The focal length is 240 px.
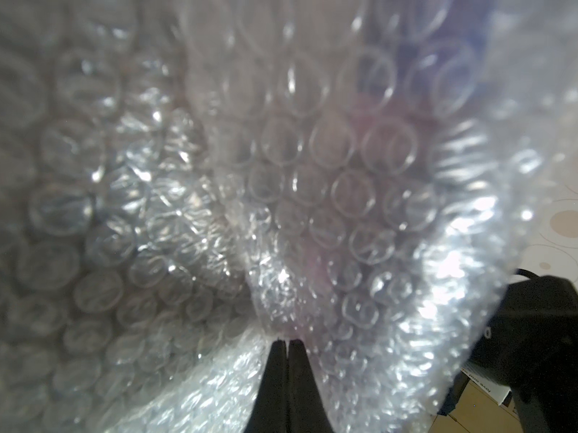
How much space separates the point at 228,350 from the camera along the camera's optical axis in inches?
3.78

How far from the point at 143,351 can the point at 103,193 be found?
0.152ft

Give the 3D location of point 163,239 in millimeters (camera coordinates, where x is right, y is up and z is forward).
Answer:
(-33, -6, 63)

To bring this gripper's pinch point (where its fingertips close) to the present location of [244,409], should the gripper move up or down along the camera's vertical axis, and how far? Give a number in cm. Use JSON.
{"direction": "down", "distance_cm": 3.4}

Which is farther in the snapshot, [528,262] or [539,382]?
[528,262]

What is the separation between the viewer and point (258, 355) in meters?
0.108

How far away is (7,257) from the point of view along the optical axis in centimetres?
4.6

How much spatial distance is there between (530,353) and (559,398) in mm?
20

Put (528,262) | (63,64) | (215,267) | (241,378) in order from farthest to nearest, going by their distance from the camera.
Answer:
(528,262)
(241,378)
(215,267)
(63,64)

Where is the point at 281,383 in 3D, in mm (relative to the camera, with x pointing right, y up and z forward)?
(-2, -46, 71)

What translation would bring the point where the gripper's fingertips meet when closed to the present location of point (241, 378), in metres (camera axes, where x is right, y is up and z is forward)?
(-0.020, -0.016, 0.011)

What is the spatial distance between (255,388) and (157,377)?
5.2 centimetres

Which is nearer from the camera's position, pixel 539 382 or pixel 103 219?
pixel 103 219

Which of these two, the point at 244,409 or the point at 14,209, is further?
the point at 244,409

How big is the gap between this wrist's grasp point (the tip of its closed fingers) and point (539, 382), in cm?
13.3

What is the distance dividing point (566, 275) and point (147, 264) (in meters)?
0.809

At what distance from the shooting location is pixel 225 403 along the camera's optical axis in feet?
0.345

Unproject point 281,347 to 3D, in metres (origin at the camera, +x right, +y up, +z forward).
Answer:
(-0.003, -0.044, 0.087)

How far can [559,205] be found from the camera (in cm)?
50.2

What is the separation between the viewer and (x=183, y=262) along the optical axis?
6.9 cm

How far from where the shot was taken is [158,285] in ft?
0.218

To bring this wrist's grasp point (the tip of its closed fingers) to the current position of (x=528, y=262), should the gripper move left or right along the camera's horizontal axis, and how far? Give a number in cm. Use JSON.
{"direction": "right", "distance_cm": 57.2}

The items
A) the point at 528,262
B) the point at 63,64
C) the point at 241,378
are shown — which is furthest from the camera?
the point at 528,262

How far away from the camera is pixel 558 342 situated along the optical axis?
0.364 ft

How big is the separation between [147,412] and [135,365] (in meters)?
0.022

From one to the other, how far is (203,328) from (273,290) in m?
0.027

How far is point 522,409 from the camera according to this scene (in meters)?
0.127
